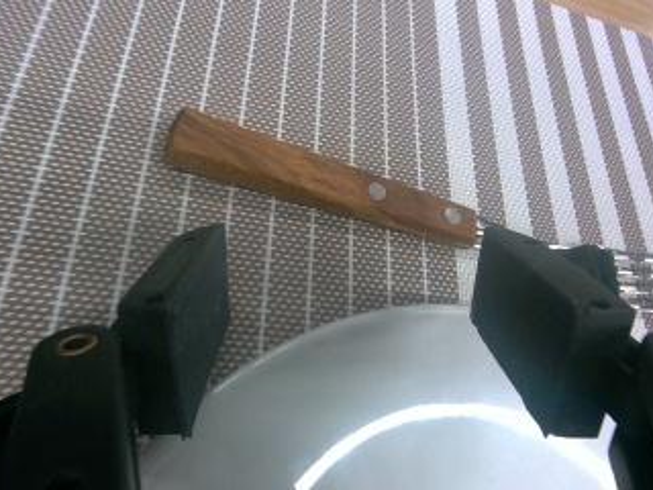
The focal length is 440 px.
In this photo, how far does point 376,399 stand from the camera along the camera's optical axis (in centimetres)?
11.5

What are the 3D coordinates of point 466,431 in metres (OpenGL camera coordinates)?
(0.039, -0.052, -0.125)

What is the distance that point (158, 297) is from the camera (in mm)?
69

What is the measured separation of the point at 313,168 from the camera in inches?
5.16

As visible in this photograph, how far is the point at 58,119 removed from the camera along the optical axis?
12.6 centimetres

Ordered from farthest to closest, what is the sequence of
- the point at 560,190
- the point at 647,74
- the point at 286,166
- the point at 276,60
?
the point at 647,74
the point at 560,190
the point at 276,60
the point at 286,166

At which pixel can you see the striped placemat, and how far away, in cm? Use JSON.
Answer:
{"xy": [62, 184], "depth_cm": 12.0}

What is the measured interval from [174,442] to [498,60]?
0.20m

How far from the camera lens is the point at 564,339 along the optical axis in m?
0.07

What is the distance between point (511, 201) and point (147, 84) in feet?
0.44

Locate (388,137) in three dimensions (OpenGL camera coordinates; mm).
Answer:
(22, 39, -161)

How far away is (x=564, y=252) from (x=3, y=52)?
19.7 cm

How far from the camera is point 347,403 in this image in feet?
0.37

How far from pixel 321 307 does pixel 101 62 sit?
103 mm

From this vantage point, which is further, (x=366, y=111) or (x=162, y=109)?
(x=366, y=111)

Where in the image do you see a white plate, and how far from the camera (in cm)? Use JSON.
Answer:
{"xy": [390, 407], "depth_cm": 11.8}

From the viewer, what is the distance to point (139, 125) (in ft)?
0.44

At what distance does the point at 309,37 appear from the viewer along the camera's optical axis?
167mm

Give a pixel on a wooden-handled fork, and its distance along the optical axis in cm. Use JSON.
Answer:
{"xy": [329, 188], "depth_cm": 13.2}

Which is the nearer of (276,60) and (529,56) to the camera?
(276,60)
